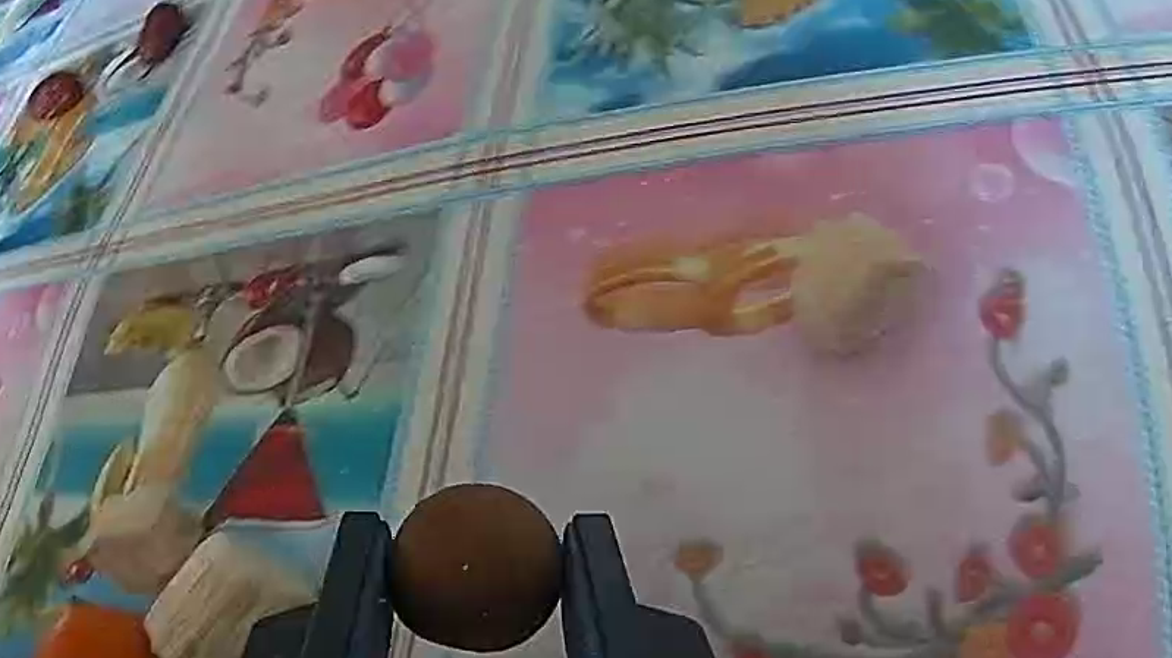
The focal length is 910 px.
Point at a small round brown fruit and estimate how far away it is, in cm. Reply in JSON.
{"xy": [475, 586], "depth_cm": 11.3}
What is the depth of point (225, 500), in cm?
20.2
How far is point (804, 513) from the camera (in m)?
0.143
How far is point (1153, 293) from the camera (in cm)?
13.1
